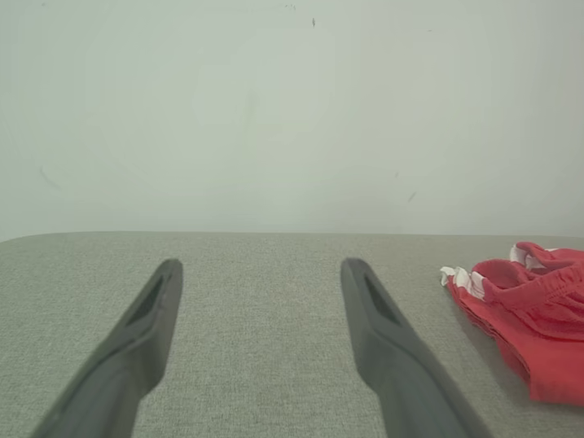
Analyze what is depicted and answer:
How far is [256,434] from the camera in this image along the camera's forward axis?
216 mm

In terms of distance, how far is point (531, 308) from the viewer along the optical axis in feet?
0.939

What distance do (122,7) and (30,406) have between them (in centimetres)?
51.6

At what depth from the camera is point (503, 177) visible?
678 mm

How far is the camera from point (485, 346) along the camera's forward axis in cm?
29.4

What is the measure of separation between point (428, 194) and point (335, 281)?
37.0 cm

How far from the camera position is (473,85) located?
62.3cm

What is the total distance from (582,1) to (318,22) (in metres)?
0.378

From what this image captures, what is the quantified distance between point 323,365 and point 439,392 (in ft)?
0.693

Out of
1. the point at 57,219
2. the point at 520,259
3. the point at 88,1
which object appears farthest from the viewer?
the point at 57,219

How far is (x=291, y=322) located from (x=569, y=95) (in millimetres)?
607

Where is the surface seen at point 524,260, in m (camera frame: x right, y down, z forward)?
(0.195, 0.036, 0.341)

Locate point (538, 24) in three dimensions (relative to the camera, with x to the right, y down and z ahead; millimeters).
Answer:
(351, -276, 605)

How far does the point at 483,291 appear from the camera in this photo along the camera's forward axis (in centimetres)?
32.6

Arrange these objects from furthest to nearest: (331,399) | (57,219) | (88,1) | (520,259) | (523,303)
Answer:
(57,219)
(88,1)
(520,259)
(523,303)
(331,399)

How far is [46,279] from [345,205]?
1.493 ft

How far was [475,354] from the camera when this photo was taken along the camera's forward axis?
0.287 m

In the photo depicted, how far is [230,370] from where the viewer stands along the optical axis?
0.257m

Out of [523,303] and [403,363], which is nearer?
[403,363]

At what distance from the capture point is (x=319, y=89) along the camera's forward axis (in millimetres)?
600

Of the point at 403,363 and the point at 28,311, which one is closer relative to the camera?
the point at 403,363

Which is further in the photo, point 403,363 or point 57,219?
point 57,219

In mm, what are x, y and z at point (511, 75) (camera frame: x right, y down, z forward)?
(325, -211, 624)
